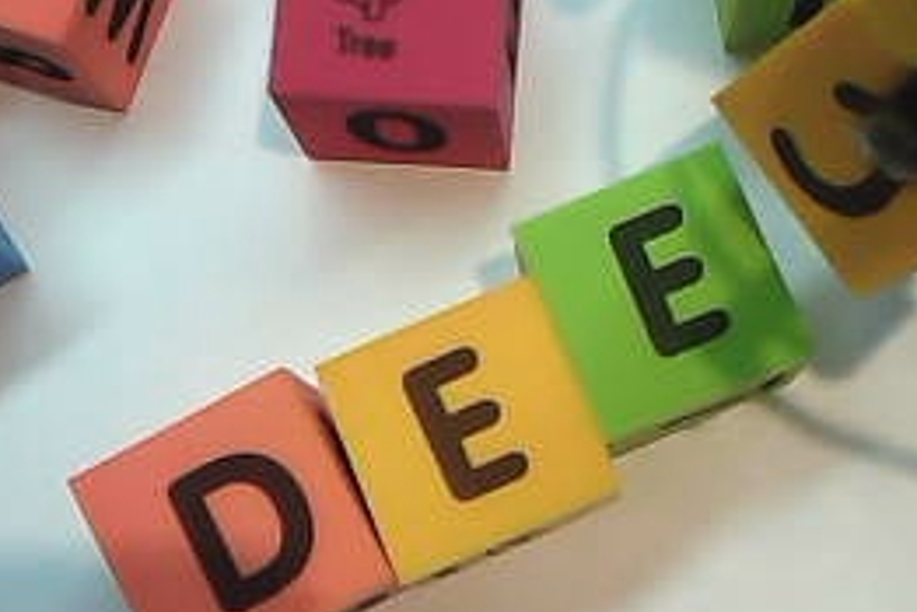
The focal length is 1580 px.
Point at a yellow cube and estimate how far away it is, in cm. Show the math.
Pixel: (460, 414)
Edge pixels: (358, 477), (580, 382)
Span in the image = sqrt((580 - 358)^2 + (477 - 382)^2) = 241 px
True span: about 5.0 cm
Distance from the camera = focal length * true span / span in the image = 1580 * 5.0 / 241 = 32.8 cm
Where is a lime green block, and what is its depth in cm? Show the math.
Pixel: (677, 316)
Edge pixels: (611, 186), (717, 403)
Span in the image = sqrt((717 - 611)^2 + (403 - 186)^2) = 242 px
True span: about 5.1 cm
Distance from the camera = focal length * true span / span in the image = 1580 * 5.1 / 242 = 33.3 cm
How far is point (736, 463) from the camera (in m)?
0.378
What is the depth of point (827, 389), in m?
0.381
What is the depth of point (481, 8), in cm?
34.6
